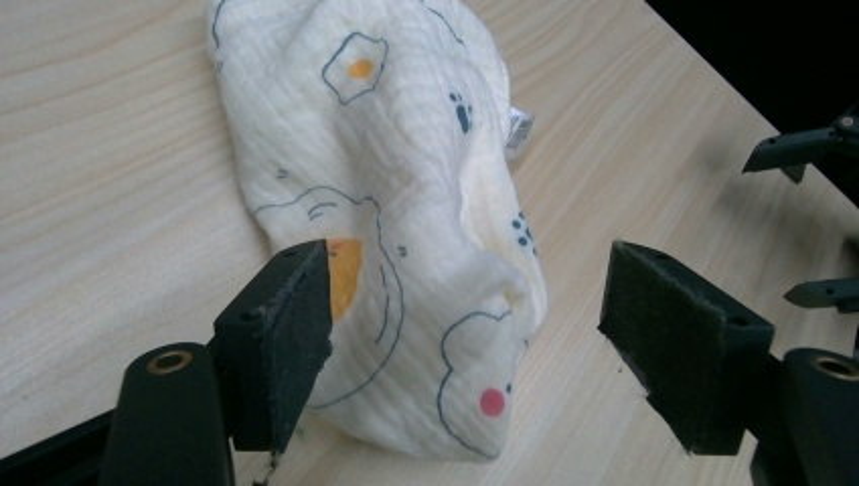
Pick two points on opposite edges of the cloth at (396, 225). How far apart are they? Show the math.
True size ~ 9.2 cm
Edge pixels: (269, 236), (521, 215)
Size in pixels = sqrt((521 - 269)**2 + (236 - 215)**2) = 253 px
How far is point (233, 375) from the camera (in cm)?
6.7
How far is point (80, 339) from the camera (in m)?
0.13
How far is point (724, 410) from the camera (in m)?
0.07
